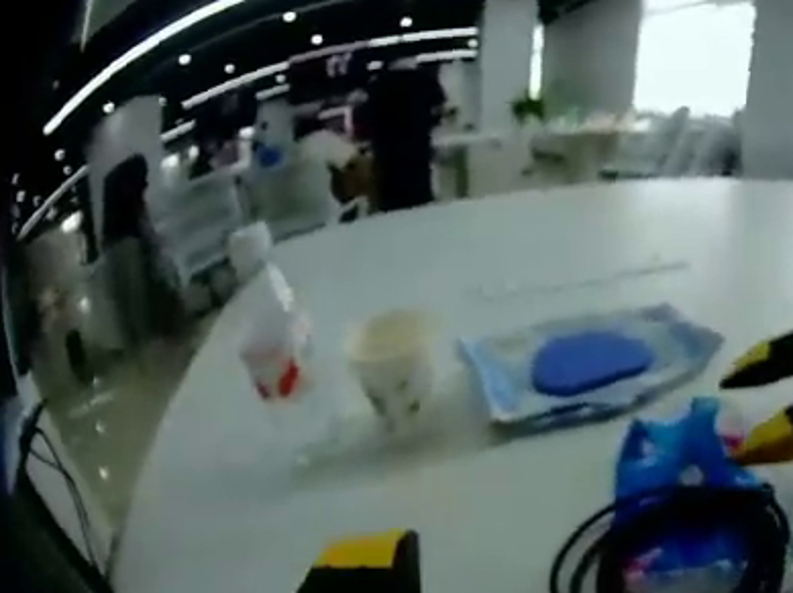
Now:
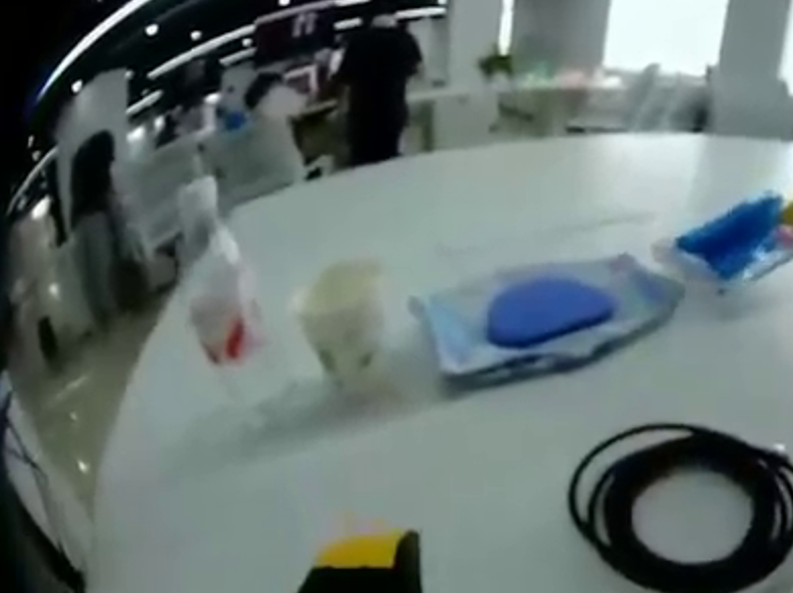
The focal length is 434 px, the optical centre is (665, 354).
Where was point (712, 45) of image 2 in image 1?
[739, 87]
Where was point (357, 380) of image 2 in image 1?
[407, 424]
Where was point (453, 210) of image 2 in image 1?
[494, 259]
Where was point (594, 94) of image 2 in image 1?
[625, 138]
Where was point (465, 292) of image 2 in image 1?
[510, 341]
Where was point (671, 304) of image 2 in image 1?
[708, 354]
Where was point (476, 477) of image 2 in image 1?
[522, 518]
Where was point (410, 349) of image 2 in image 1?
[457, 394]
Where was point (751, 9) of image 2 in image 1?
[775, 48]
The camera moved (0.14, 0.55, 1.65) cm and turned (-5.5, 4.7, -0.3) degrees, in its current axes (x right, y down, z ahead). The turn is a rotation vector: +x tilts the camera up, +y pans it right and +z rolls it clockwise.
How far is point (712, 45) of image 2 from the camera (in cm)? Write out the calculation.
In image 1: (739, 87)
Lens distortion: too large to triangulate
Depth by eye ≈ 276.5 cm
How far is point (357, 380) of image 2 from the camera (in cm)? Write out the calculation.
In image 1: (407, 424)
Lens distortion: too large to triangulate
Depth by eye ≈ 23.4 cm
